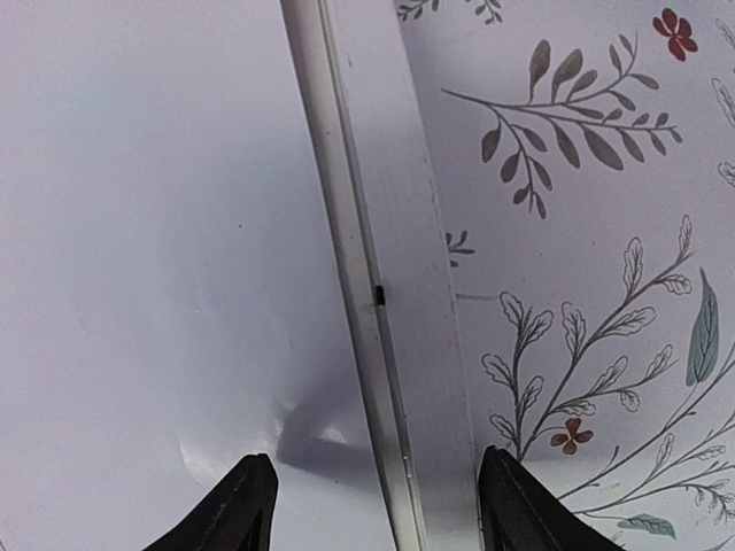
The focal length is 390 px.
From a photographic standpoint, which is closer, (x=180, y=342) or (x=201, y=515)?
(x=201, y=515)

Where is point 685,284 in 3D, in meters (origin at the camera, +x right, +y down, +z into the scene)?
(0.089, 0.003, 0.085)

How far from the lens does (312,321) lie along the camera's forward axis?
0.323ft

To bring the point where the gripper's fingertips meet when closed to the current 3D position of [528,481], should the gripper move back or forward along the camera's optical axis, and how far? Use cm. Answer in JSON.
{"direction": "back", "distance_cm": 2.1}

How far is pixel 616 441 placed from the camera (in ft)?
0.306

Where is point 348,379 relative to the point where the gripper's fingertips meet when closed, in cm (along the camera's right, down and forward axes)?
(-0.7, -2.5, 0.6)

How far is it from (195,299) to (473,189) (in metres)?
0.080

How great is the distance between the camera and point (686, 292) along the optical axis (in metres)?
0.086

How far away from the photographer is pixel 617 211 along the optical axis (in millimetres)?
87

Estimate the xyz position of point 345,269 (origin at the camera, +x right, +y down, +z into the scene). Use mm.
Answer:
(-6, -1, 96)

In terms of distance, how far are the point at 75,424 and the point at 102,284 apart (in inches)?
2.76

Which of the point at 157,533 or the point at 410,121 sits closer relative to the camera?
the point at 410,121

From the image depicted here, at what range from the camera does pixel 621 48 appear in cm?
8.0

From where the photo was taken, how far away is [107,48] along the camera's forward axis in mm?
98

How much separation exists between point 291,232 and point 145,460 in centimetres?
10.5

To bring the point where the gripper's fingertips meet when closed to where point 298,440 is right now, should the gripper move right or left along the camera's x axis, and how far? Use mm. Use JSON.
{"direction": "left", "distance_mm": 22}

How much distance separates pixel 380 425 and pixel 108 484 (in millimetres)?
127

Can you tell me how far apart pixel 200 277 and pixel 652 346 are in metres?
0.128

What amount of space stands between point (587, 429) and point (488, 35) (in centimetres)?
11.2

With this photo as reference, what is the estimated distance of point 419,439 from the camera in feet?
0.318

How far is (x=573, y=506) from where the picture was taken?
9.8 centimetres

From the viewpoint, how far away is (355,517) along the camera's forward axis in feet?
0.354

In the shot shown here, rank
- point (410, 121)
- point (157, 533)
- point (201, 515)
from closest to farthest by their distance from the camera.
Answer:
point (201, 515) → point (410, 121) → point (157, 533)

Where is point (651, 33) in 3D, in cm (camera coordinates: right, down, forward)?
(8.2, -6.9, 7.8)

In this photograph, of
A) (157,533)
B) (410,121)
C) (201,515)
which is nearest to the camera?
(201,515)

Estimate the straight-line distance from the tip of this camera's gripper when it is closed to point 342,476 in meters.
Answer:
0.017
